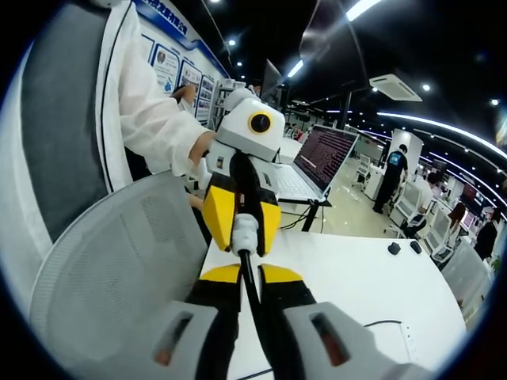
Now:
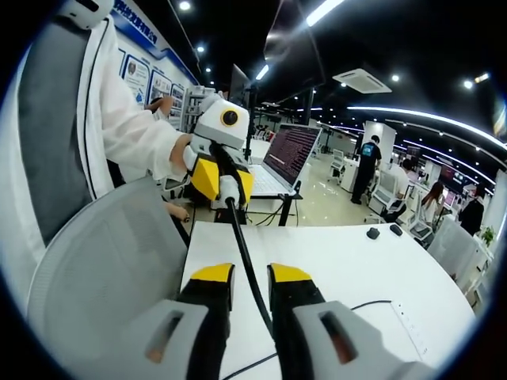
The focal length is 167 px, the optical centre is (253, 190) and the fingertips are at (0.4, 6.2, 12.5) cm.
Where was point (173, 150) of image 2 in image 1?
[193, 148]
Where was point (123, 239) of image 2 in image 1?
[139, 234]
